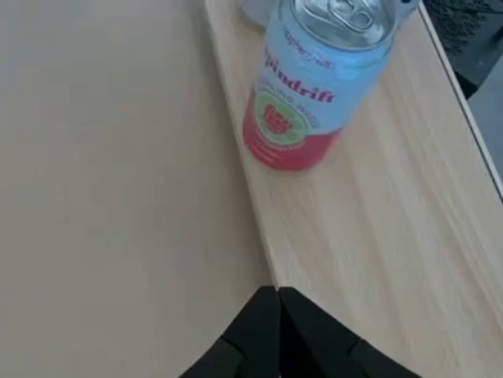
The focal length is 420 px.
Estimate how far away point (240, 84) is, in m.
0.325
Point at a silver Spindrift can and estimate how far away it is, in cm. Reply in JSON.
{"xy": [329, 36], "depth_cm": 20.4}
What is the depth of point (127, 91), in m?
0.348
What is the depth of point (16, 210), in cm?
28.7
